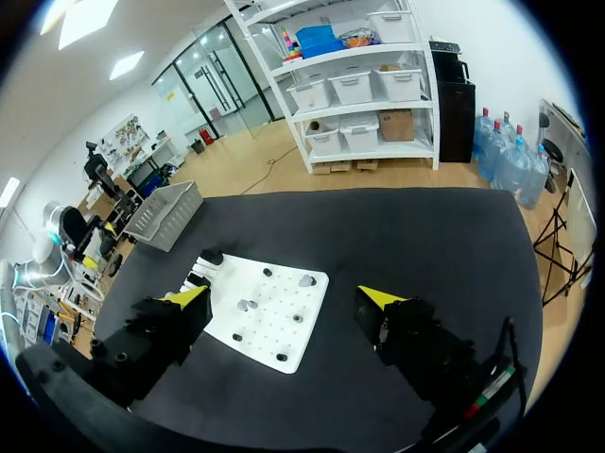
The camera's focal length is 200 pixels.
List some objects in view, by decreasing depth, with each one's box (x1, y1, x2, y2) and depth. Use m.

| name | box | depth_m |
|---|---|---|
| white plastic storage bin | [305, 120, 342, 156] | 1.511 |
| white plastic storage bin | [340, 112, 379, 153] | 1.329 |
| brown cardboard box | [379, 109, 415, 142] | 1.304 |
| white metal shelf | [309, 133, 434, 163] | 1.280 |
| white plastic storage bin | [286, 74, 333, 111] | 1.240 |
| white metal shelf | [292, 94, 433, 123] | 1.082 |
| white plastic storage bin | [328, 67, 372, 105] | 1.074 |
| white plastic storage bin | [374, 68, 422, 101] | 0.890 |
| gray plastic basket | [124, 181, 203, 252] | 0.689 |
| white pegboard | [192, 255, 329, 374] | 0.280 |

